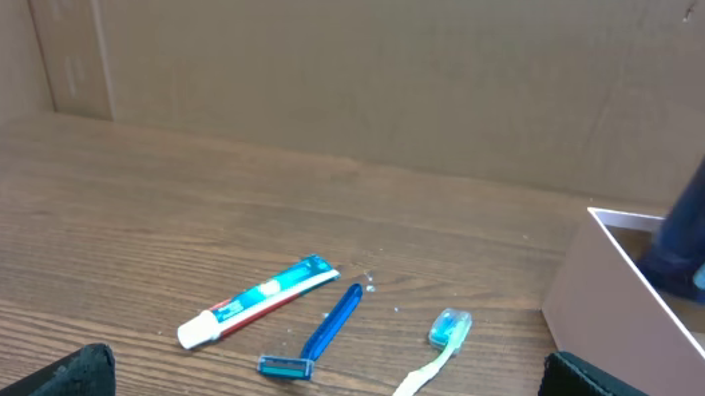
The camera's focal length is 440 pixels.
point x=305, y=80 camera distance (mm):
577
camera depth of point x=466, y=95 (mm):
562
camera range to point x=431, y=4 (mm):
515
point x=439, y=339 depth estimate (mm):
322
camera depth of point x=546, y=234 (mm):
496
